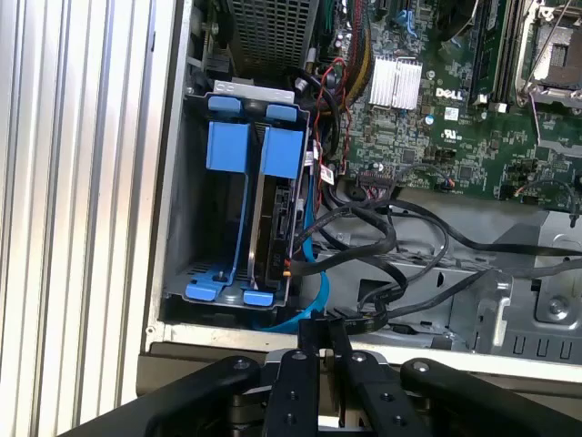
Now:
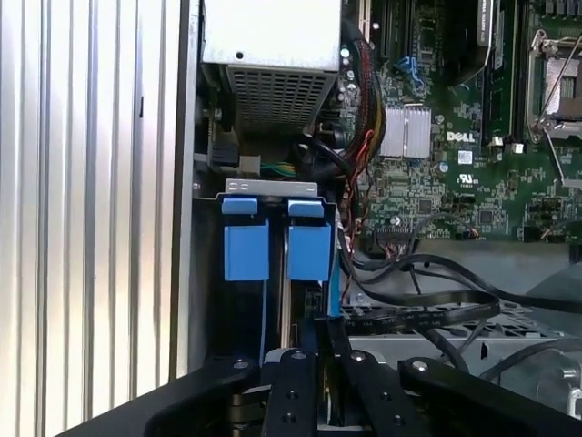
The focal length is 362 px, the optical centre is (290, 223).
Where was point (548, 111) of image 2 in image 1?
[537, 76]
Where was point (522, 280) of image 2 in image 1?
[494, 237]
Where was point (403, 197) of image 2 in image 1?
[388, 145]
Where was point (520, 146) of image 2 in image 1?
[504, 105]
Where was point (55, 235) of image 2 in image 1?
[66, 151]
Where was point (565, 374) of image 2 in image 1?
[498, 286]
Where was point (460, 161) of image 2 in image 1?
[446, 117]
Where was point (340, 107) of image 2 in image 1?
[337, 55]
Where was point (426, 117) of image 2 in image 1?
[417, 71]
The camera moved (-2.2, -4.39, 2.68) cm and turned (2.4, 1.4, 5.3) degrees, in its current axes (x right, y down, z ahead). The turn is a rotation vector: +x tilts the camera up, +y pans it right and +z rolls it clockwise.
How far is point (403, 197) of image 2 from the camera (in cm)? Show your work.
Match in image 1: (388, 145)
Lens distortion: small
With the camera's turn undone = (388, 145) rotated by (-2.4, -1.4, -5.3) degrees = (371, 153)
Disparity in y = 153 - 197 = -44 px
Pixels from centre = 153 - 223 = -70 px
Depth = (focal length × move down - pixels from centre × move ahead) / disparity = (362 × (-4.39) - (-70) × 2.68) / (-44) = (-1589.18 - (-187.6)) / (-44) = -1401.58 / (-44) = 31.9 cm
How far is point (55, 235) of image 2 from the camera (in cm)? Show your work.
Match in image 1: (66, 151)
Lens distortion: small
With the camera's turn undone = (66, 151) rotated by (-2.4, -1.4, -5.3) degrees = (50, 187)
Disparity in y = 187 - 235 = -48 px
Pixels from centre = 187 - 223 = -36 px
Depth = (focal length × move down - pixels from centre × move ahead) / disparity = (362 × (-4.39) - (-36) × 2.68) / (-48) = (-1589.18 - (-96.48)) / (-48) = -1492.7 / (-48) = 31.1 cm
